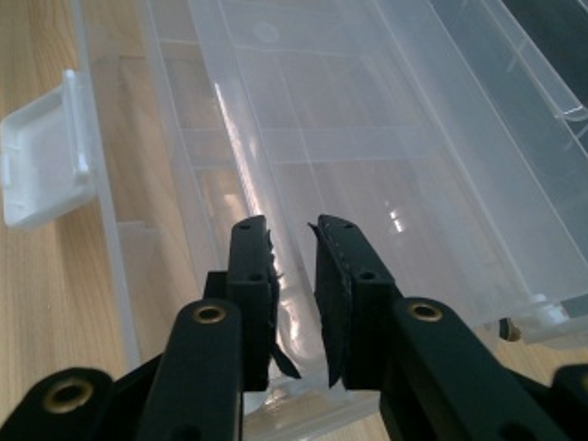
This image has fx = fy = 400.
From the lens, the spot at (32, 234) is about 9.3 in away.
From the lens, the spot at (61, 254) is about 9.4 in away.
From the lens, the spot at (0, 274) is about 8.6 in away.
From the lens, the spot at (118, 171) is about 11.0 in away.
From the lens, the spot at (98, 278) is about 9.5 in away.
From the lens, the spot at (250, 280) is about 3.1 in away.
